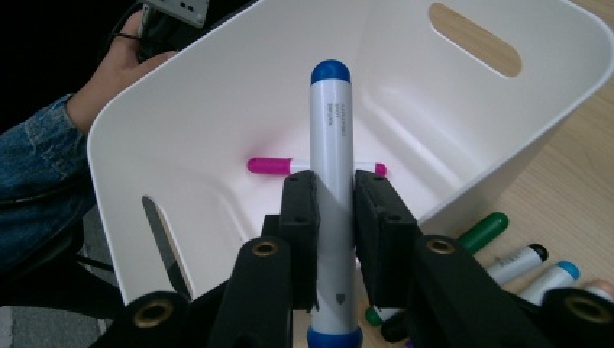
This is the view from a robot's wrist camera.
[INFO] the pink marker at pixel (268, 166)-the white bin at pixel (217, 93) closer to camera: The white bin
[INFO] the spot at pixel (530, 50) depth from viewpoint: 18 cm
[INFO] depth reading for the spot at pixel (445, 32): 35 cm
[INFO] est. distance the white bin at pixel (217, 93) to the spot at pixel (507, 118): 21 cm
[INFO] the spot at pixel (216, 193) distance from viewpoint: 30 cm
